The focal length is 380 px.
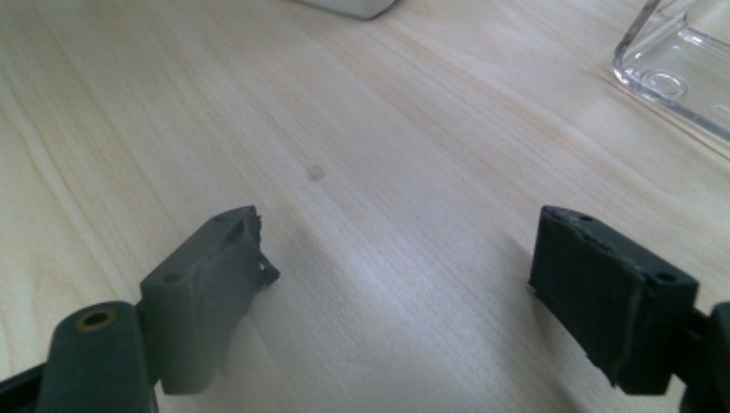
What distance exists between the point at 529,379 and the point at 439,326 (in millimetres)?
24

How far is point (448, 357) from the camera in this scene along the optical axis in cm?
9.3

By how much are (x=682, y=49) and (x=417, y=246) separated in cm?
14.0

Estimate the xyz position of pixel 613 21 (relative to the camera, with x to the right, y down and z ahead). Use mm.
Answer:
(106, -79, 158)

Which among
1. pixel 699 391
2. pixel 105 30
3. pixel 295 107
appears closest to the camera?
pixel 699 391

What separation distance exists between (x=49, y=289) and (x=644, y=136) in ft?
0.62

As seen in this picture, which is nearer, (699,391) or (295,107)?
(699,391)

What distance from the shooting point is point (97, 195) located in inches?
4.63

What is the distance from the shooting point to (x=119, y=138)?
12.9 centimetres

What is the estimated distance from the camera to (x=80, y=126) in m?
0.13

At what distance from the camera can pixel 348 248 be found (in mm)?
108

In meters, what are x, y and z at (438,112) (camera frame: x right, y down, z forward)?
(0.026, -0.033, 0.133)

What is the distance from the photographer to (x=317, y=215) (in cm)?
11.3

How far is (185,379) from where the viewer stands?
64 mm

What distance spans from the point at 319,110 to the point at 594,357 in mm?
108

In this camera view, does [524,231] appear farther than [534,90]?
No

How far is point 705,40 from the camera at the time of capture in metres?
0.15
